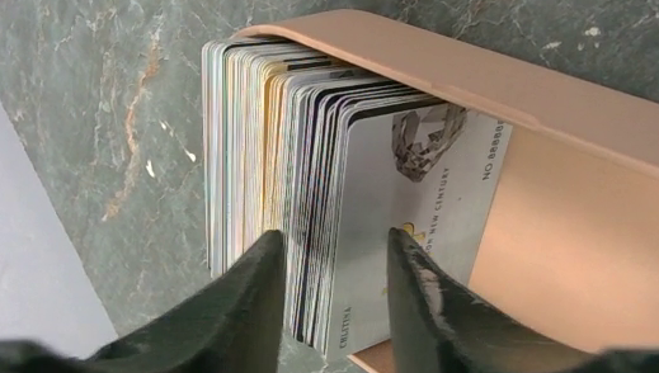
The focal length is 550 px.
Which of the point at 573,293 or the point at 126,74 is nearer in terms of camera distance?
the point at 573,293

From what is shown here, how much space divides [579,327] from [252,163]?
0.11m

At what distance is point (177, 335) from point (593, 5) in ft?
0.40

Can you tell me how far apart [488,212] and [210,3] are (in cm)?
14.3

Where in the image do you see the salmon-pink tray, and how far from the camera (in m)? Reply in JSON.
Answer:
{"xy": [658, 211], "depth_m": 0.136}

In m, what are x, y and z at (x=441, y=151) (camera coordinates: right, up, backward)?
(0.030, 0.009, -0.147)

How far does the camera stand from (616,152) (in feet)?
0.34

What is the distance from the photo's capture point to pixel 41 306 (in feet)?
1.65

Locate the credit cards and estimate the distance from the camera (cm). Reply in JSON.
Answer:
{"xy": [302, 147], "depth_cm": 13.8}

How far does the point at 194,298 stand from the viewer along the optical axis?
0.10 m

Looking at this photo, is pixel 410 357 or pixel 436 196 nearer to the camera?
pixel 410 357

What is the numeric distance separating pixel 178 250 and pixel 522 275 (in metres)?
0.22

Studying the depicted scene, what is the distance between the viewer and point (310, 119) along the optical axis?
0.13 metres

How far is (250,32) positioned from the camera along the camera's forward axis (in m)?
0.16

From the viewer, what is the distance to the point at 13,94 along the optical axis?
1.368 ft

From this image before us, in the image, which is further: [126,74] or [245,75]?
[126,74]

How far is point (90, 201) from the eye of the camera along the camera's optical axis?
1.296ft

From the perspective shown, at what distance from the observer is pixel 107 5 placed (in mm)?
283

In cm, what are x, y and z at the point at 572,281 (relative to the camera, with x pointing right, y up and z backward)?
(7.2, -2.8, -16.0)
